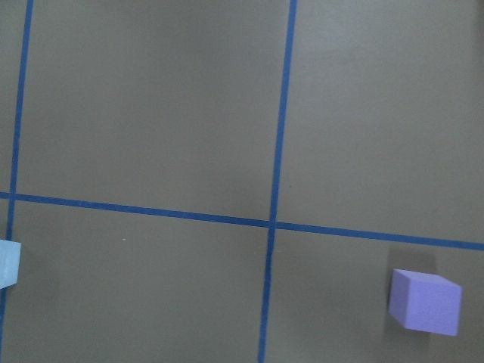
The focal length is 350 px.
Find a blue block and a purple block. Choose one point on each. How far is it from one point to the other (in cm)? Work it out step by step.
Blue block: pixel (7, 264), depth ≈ 49.3 cm
Purple block: pixel (425, 301), depth ≈ 42.0 cm
Gap across the image ≈ 55.4 cm
Depth gap = 49.3 - 42.0 = 7.3 cm
Total distance = √(gap across the image² + depth gap²) = √(55.4² + 7.3²) = 55.9 cm
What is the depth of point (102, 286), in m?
0.514
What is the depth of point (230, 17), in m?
0.507
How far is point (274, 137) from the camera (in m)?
0.498
